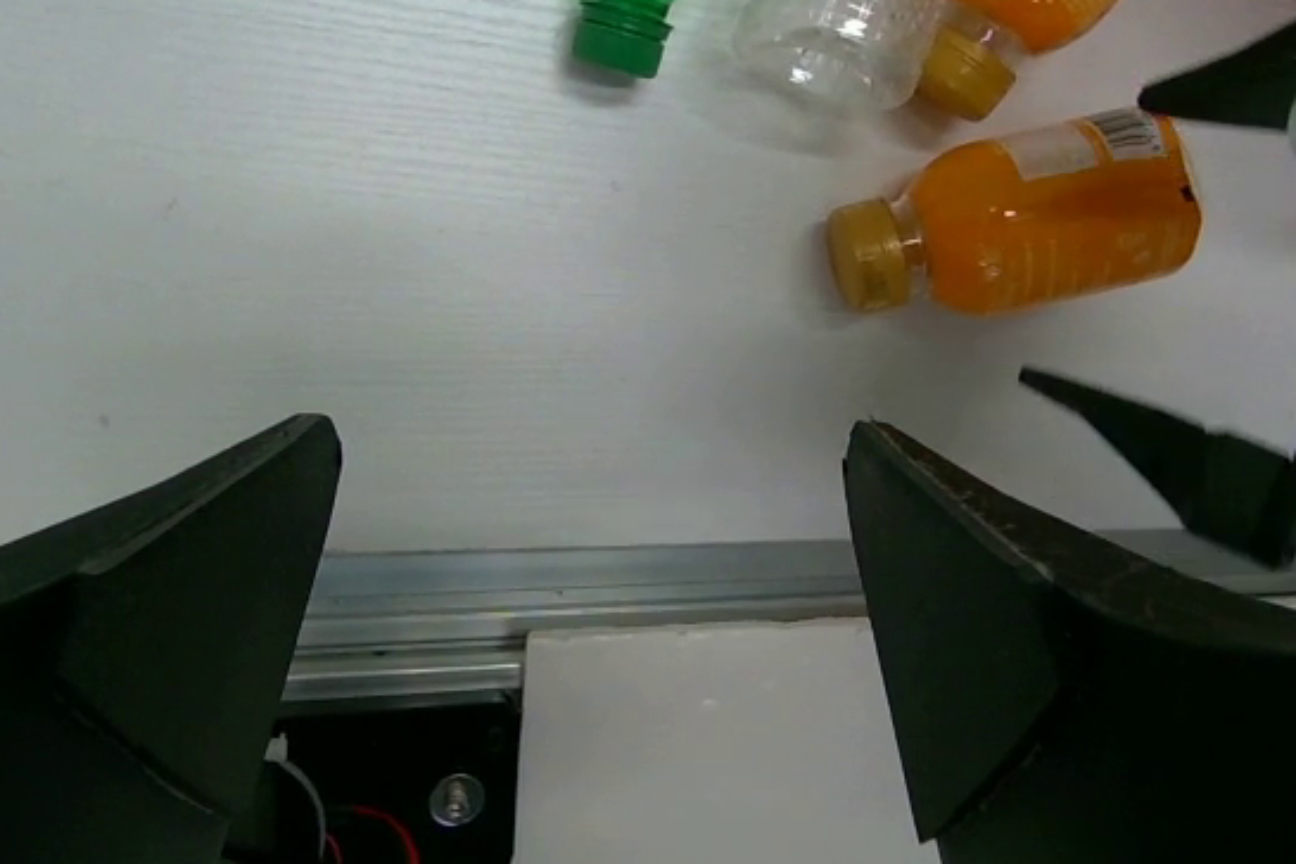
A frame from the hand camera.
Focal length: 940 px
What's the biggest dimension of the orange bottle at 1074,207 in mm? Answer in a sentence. It's 119 mm long.
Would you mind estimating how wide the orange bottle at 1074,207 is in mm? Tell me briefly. About 58 mm across.
